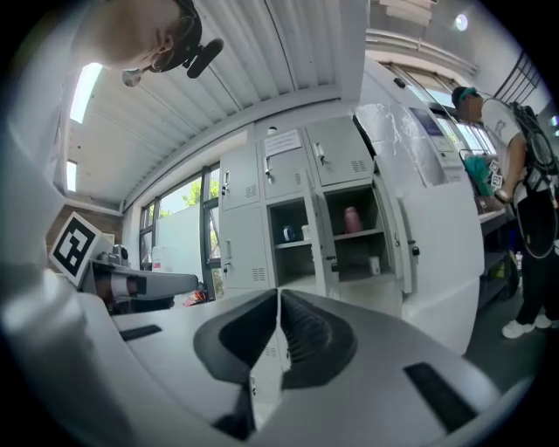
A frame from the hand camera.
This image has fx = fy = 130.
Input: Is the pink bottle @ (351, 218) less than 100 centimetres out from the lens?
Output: Yes
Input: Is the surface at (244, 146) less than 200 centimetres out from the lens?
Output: Yes
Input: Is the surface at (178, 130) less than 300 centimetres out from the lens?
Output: Yes
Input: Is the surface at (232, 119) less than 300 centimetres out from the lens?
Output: Yes
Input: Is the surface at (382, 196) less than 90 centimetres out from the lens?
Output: Yes
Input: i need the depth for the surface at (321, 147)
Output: Approx. 635 millimetres
